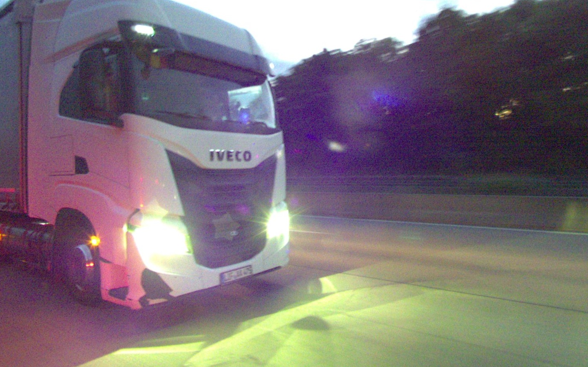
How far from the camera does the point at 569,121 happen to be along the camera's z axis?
31.1 metres

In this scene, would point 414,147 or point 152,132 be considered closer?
point 152,132

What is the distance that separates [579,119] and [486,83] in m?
6.74

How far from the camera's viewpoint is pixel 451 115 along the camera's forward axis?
36.5 metres

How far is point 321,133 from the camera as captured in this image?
156 feet

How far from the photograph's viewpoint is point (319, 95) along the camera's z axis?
41323mm

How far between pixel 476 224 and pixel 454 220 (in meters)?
0.59

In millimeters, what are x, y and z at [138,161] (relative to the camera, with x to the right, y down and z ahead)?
(-2354, -312, 6117)

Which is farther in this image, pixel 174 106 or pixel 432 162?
pixel 432 162

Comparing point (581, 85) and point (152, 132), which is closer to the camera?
point (152, 132)

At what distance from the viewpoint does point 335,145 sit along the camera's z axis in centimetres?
4515

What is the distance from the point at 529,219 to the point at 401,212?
3.48 metres

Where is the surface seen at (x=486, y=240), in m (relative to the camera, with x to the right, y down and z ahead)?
(4.05, 1.17, 9.31)

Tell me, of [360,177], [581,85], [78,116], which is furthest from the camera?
[360,177]

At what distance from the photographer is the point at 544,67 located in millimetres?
33370

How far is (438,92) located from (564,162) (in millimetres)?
10373

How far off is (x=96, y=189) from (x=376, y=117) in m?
36.9

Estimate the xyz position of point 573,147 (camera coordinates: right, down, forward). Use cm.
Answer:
(2140, -270, 3400)

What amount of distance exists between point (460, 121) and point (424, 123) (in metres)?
2.88

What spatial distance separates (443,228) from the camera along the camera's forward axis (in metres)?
11.6

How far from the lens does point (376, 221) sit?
42.9ft

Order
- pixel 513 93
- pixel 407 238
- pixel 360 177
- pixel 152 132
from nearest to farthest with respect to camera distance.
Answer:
pixel 152 132 < pixel 407 238 < pixel 513 93 < pixel 360 177

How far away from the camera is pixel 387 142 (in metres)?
41.2
